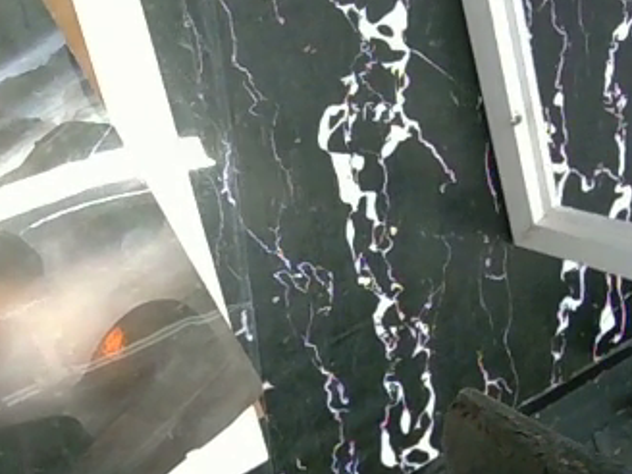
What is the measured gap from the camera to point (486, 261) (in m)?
0.464

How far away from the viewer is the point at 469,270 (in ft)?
1.504

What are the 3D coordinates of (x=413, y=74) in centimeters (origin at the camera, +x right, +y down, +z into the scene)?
(4.3, -7.5, 40.3)

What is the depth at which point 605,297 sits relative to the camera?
53.7 centimetres

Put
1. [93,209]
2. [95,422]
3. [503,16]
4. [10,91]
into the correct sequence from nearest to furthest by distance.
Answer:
1. [10,91]
2. [93,209]
3. [95,422]
4. [503,16]

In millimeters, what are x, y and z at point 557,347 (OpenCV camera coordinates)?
(144, 68, 521)

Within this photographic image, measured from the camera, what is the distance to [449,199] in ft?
1.431

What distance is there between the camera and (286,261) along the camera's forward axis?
385mm

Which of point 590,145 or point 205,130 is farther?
point 590,145

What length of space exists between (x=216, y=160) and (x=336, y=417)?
15.5cm

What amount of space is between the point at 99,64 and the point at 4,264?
0.083 m

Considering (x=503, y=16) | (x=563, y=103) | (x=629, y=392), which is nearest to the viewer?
(x=503, y=16)

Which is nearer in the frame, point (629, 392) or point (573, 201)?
point (573, 201)

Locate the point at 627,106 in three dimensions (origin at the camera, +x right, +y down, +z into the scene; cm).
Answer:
(17.3, -7.2, 50.2)

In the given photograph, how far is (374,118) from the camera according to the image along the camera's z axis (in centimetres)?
39.5

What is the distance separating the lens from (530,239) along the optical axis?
46.3cm

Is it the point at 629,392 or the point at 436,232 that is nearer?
the point at 436,232

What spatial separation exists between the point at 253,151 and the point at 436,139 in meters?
0.105

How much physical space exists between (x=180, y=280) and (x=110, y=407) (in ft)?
0.202

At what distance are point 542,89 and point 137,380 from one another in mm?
260

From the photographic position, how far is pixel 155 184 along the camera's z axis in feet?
1.087

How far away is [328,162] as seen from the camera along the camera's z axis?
15.18 inches

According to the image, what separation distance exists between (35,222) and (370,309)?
0.595 ft
